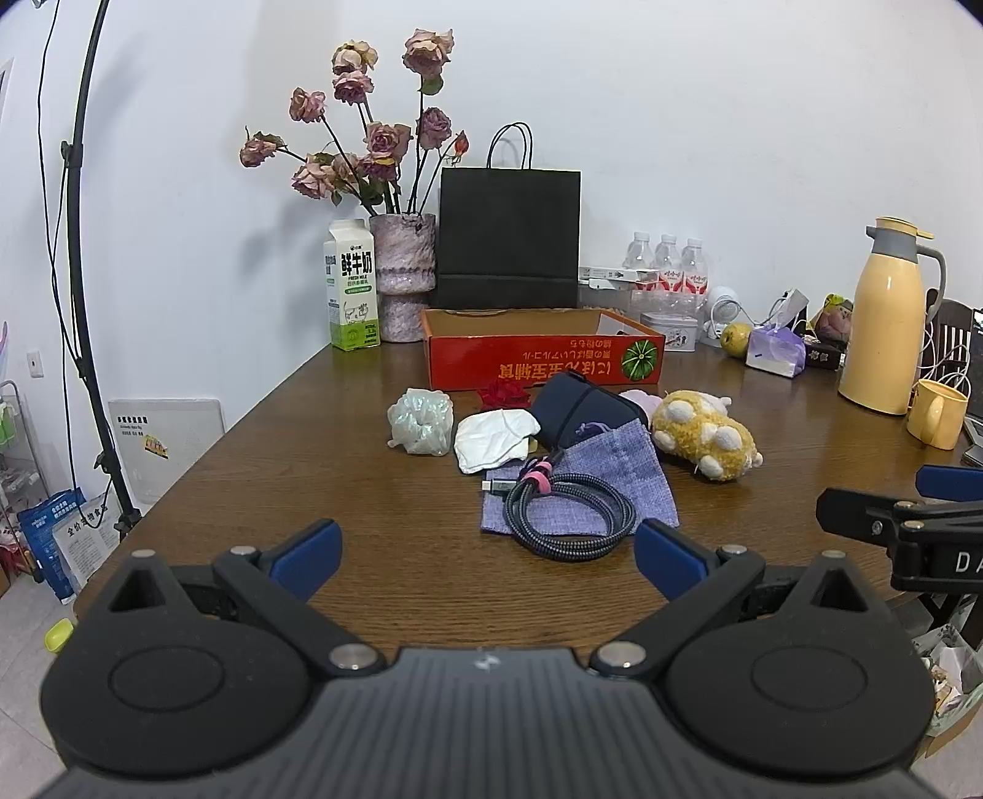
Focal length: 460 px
How wide is the black paper bag, so I know how far to open the claw? Round it. Don't use digits. twenty-five centimetres
Please give distance of the open red cardboard box at (541, 363) from the black paper bag at (509, 240). Round it. Don't use digits. thirty-one centimetres
Given the dark blue case and the open red cardboard box, return the one closer to the camera. the dark blue case
which one closer to camera, the yellow plush toy or the red flower? the yellow plush toy
